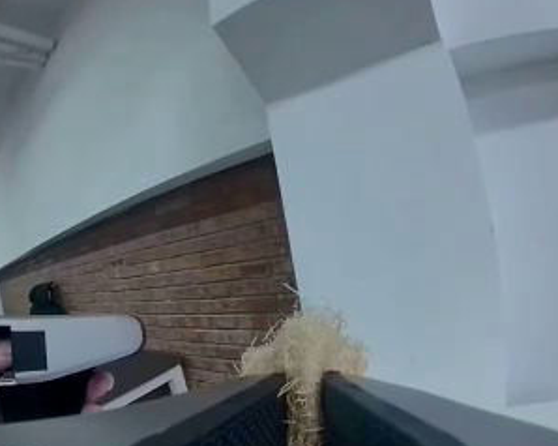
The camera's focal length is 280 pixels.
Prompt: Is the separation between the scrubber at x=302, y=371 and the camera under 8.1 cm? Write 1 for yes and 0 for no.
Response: 0

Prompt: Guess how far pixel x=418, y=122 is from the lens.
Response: 47.4 cm

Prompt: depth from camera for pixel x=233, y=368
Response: 98.2 cm

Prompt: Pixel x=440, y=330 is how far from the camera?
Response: 45.8 cm

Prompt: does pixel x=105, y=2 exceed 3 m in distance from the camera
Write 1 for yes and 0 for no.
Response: 0

